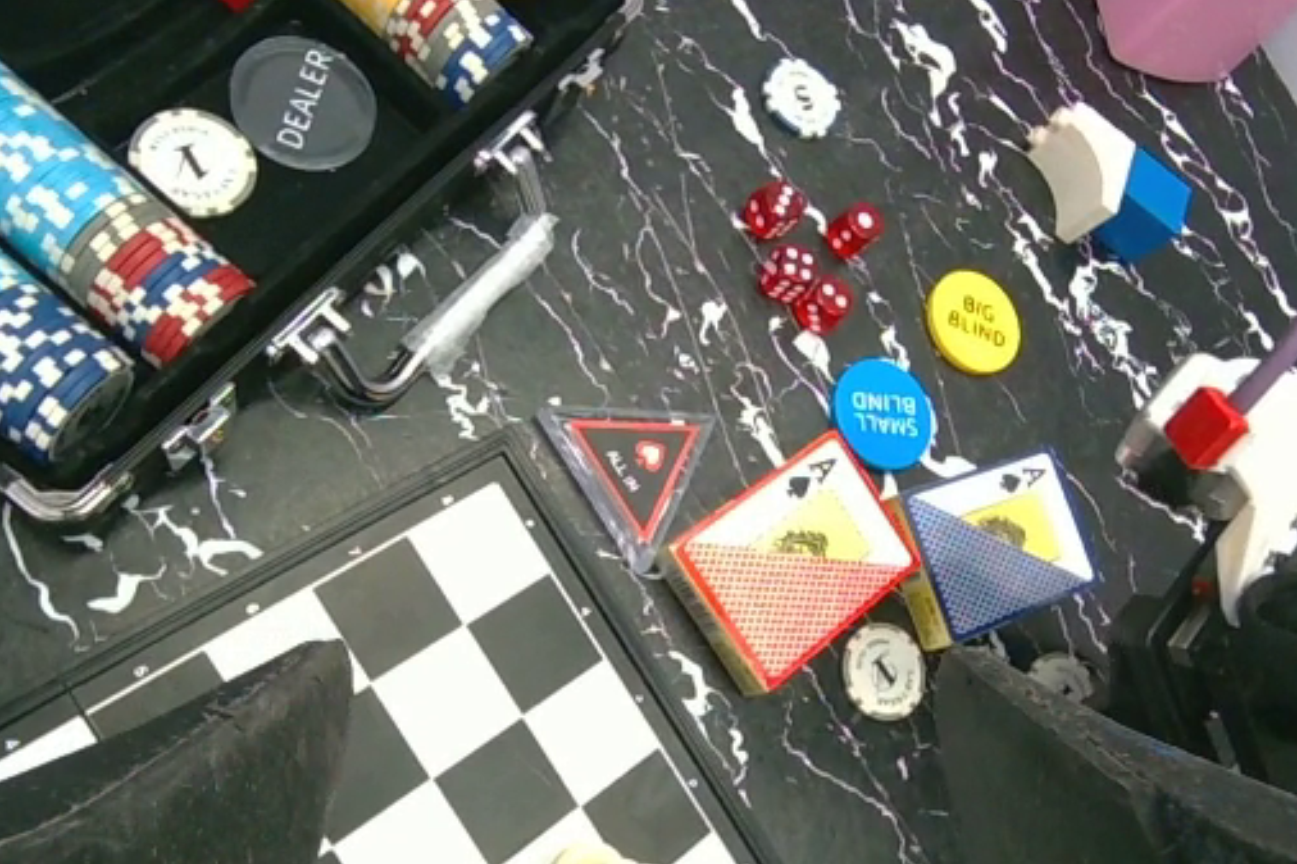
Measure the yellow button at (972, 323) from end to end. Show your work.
Real span ≈ 5.3 cm
Opposite edges: (947, 272), (998, 373)
Apparent span = √((998 − 947)² + (373 − 272)²) = 113 px
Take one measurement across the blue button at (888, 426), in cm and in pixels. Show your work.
Real span ≈ 5.1 cm
Opposite edges: (856, 361), (909, 467)
Apparent span = √((909 − 856)² + (467 − 361)²) = 119 px
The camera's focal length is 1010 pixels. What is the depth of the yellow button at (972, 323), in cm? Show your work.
Distance = focal length × real span / apparent span = 1010 × 5.3 / 113 = 47.4 cm
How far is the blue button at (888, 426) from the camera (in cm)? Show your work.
Distance = focal length × real span / apparent span = 1010 × 5.1 / 119 = 43.3 cm
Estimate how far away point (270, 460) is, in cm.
33.8
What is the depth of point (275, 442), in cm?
34.0
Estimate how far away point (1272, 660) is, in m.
0.307
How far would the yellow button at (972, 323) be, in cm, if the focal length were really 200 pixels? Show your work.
Distance = focal length × real span / apparent span = 200 × 5.3 / 113 = 9.4 cm
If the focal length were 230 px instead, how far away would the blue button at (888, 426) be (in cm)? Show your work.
Distance = focal length × real span / apparent span = 230 × 5.1 / 119 = 9.9 cm
